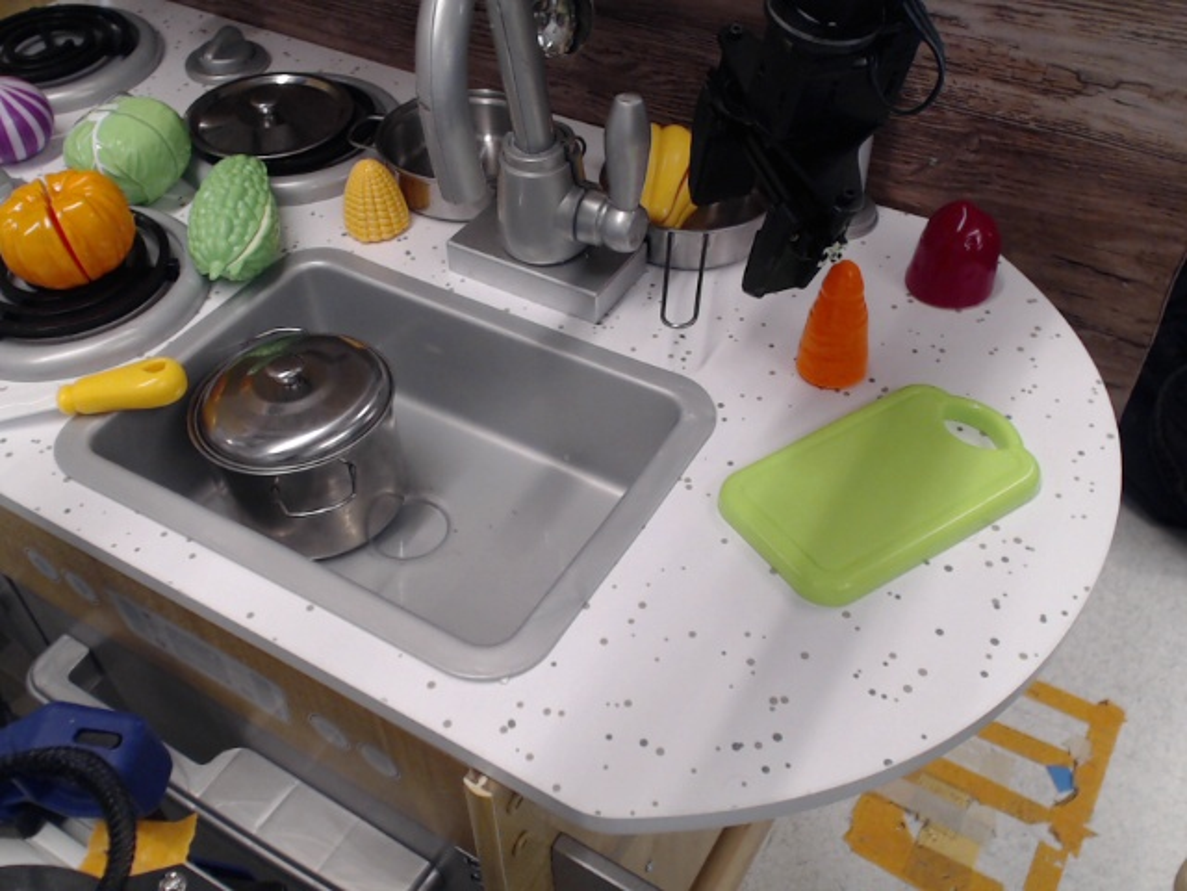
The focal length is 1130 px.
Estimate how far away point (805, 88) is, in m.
0.383
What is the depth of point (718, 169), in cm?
46.3
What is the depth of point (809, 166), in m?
0.396
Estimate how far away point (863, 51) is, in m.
0.378
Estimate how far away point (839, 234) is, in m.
0.405
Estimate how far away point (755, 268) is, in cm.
43.0
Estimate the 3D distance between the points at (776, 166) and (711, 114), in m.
0.036
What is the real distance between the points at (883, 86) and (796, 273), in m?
0.078
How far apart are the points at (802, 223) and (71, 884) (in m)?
0.301
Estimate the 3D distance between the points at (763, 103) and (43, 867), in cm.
32.3
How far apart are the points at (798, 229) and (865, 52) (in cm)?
6.2
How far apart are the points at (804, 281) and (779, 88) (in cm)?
8.1
